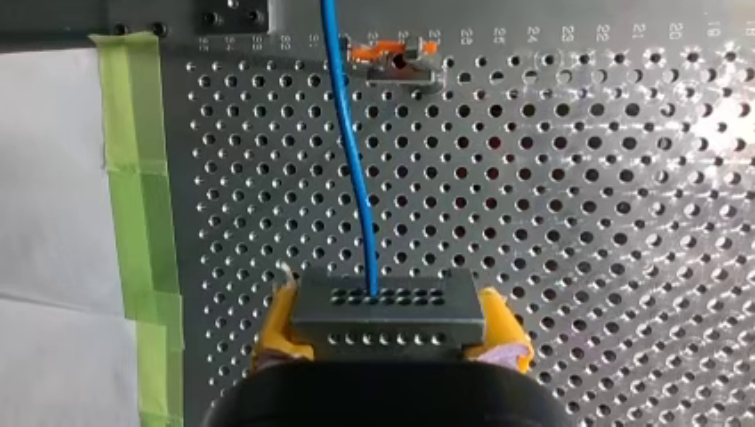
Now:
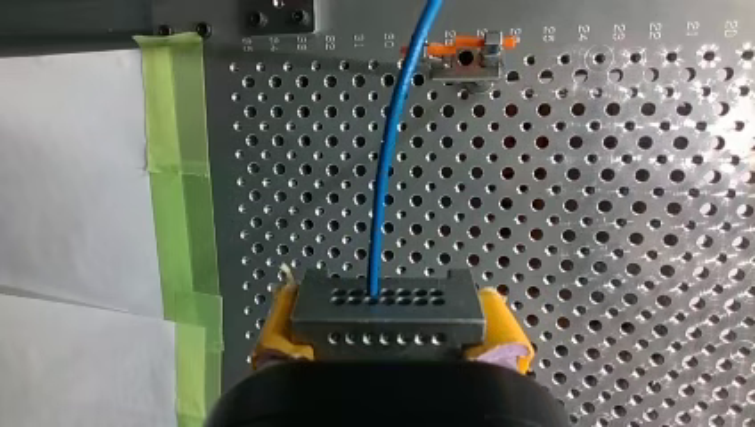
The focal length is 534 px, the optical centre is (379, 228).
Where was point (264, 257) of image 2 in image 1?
[223, 255]
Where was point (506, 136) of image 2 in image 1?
[459, 136]
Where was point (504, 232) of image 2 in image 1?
[459, 231]
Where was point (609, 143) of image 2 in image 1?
[558, 143]
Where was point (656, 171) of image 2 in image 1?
[605, 171]
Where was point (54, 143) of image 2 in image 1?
[12, 141]
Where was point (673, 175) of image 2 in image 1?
[623, 174]
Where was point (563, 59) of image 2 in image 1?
[513, 61]
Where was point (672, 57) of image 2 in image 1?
[620, 59]
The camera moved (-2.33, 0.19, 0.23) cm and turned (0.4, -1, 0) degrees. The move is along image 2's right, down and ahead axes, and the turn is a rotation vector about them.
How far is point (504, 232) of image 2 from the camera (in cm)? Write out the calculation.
Match in image 1: (459, 231)
Lens distortion: small
With the camera's turn undone = (459, 231) rotated by (-0.4, 1, 0) degrees = (469, 235)
Shift in x = 469 - 504 = -35 px
Pixels from centre = 469 - 379 = 90 px
Depth = (focal length * move right - pixels from centre * move ahead) / shift = (534 * (-2.33) - 90 * 0.23) / (-35) = (-1244.22 - 20.7) / (-35) = -1264.92 / (-35) = 36.1 cm
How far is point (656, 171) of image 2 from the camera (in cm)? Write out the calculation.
Match in image 1: (605, 171)
Lens distortion: small
With the camera's turn undone = (605, 171) rotated by (-0.4, 1, 0) degrees = (616, 174)
Shift in x = 616 - 656 = -40 px
Pixels from centre = 616 - 379 = 237 px
Depth = (focal length * move right - pixels from centre * move ahead) / shift = (534 * (-2.33) - 237 * 0.23) / (-40) = (-1244.22 - 54.51) / (-40) = -1298.73 / (-40) = 32.5 cm
